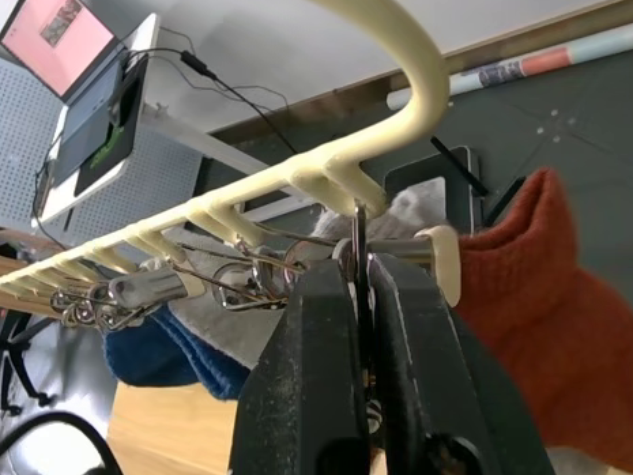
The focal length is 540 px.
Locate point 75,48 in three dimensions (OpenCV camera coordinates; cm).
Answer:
(-54.5, -42.8, 117.5)

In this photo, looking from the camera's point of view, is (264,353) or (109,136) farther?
(109,136)

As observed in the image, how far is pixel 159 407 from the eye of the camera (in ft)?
1.955

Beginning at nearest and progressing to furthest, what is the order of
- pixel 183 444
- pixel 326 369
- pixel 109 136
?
1. pixel 326 369
2. pixel 183 444
3. pixel 109 136

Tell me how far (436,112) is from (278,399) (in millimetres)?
51

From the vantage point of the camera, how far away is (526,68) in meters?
1.113

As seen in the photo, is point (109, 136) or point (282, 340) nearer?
point (282, 340)

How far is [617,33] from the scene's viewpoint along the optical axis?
3.302 feet

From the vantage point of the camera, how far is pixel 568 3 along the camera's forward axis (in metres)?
0.991

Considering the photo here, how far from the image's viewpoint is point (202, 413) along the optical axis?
0.538 meters

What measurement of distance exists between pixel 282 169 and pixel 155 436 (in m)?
0.558

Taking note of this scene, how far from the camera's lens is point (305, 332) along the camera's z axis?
0.236ft

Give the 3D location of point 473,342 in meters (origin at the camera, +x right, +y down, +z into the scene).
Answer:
(0.021, 0.014, 0.072)

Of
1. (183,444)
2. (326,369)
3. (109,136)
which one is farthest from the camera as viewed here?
(109,136)

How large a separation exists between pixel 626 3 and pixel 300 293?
44.89 inches

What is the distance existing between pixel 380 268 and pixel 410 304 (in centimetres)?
1.4

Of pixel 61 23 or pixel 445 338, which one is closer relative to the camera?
pixel 445 338

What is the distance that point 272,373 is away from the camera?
0.229 feet

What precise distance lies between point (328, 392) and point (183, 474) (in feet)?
1.739

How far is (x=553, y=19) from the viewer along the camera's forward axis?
102.9 cm

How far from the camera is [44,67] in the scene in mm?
1258

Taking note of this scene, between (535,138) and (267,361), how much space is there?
1123 mm

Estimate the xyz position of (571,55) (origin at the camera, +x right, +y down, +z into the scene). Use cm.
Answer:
(51.5, -36.9, 106.0)
